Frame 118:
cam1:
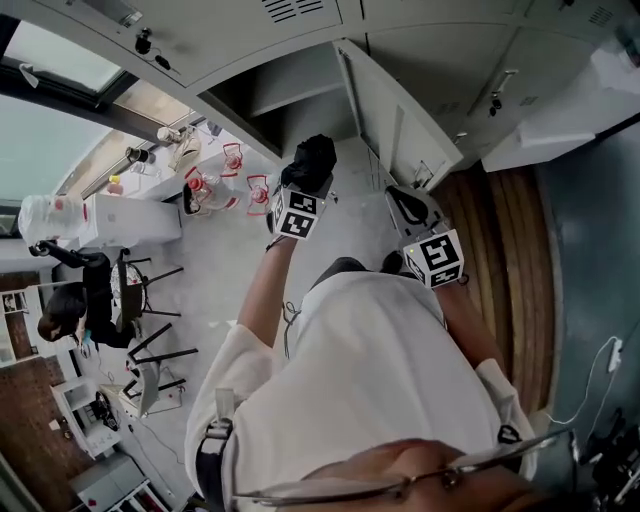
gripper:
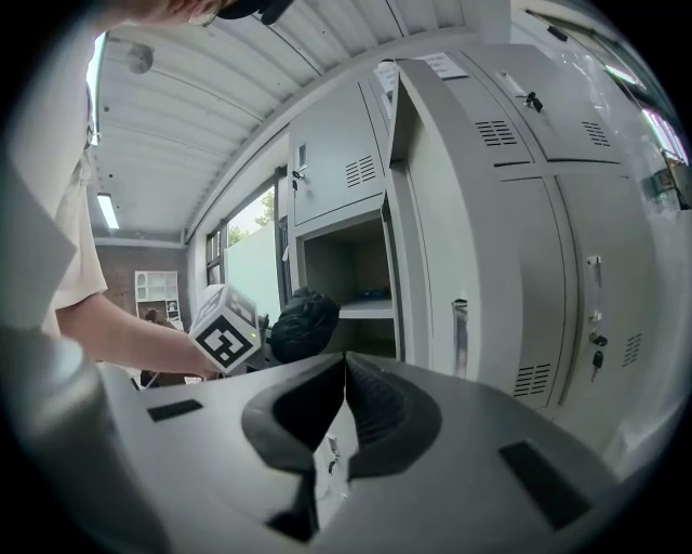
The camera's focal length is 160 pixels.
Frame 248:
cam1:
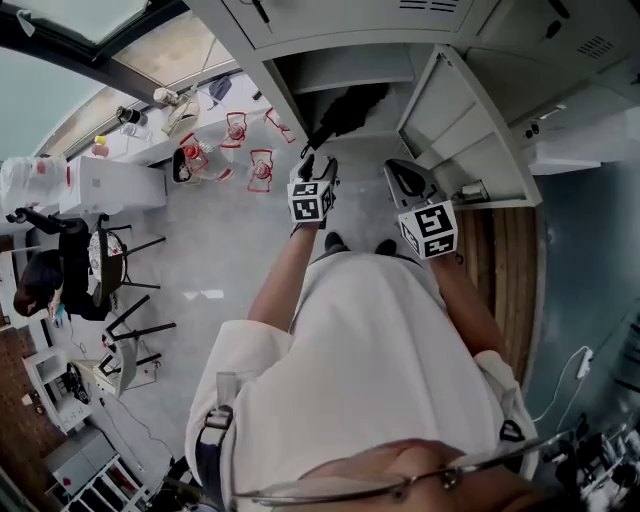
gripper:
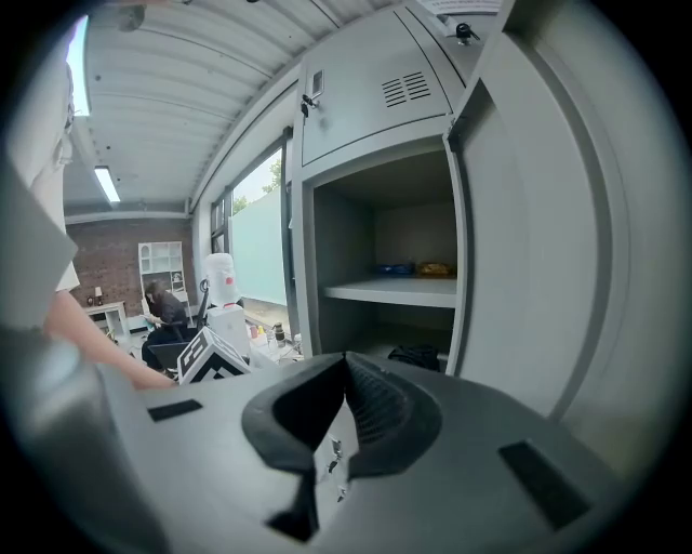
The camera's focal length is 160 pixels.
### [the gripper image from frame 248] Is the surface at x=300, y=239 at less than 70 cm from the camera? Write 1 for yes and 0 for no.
1

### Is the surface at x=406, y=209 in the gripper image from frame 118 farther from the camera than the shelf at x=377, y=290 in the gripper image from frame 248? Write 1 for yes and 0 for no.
0

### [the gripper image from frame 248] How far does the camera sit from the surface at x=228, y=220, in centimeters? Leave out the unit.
220.4

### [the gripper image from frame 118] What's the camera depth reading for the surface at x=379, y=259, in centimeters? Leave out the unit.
71.3

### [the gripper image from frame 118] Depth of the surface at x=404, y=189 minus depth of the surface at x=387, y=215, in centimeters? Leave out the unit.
-13.1

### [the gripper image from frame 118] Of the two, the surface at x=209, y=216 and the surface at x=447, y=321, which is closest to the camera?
surface at x=447, y=321

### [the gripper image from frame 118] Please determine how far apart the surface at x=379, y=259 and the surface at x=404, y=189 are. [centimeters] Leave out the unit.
56.3

